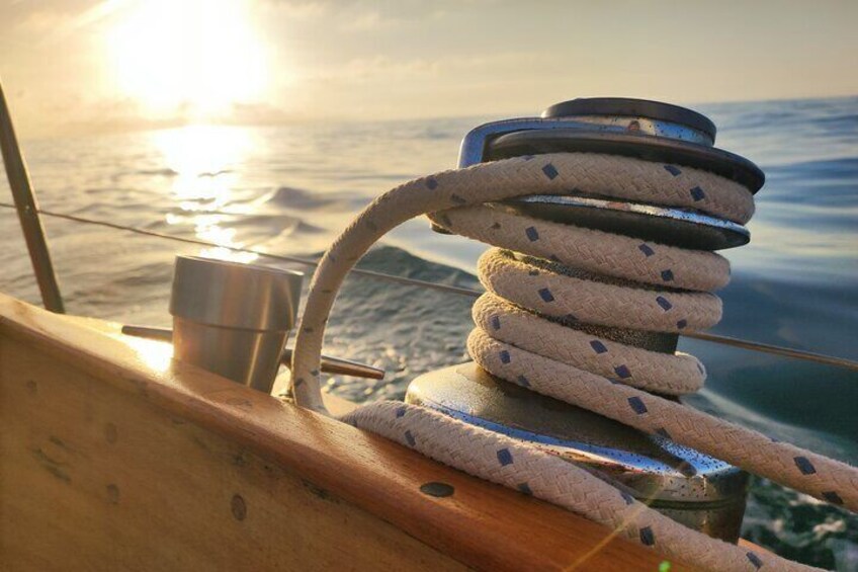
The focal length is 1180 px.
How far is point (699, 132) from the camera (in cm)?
47.3
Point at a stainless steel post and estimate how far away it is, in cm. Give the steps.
Position in the image: (233, 317)
Opposite edges: (175, 272), (281, 353)
Size in pixels = sqrt((281 - 175)**2 + (353 - 272)**2) = 133 px
Physical size ~ 6.3 cm
Depth = focal length * physical size / size in pixels = 1180 * 6.3 / 133 = 55.9 cm
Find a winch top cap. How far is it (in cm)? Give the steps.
Position in the image: (631, 111)
Opposite edges: (542, 111), (714, 124)
Size in pixels = sqrt((714 - 542)**2 + (124 - 111)**2) = 172 px
Physical size ~ 6.8 cm
Depth = focal length * physical size / size in pixels = 1180 * 6.8 / 172 = 46.7 cm
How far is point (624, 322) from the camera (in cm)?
46.4
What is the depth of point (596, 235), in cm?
46.0
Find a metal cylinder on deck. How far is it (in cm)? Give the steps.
Position in the image: (691, 229)
Opposite edges: (600, 98), (615, 484)
Size in pixels = sqrt((615 - 600)**2 + (484 - 98)**2) = 386 px
Physical size ~ 15.1 cm
Depth = focal length * physical size / size in pixels = 1180 * 15.1 / 386 = 46.2 cm
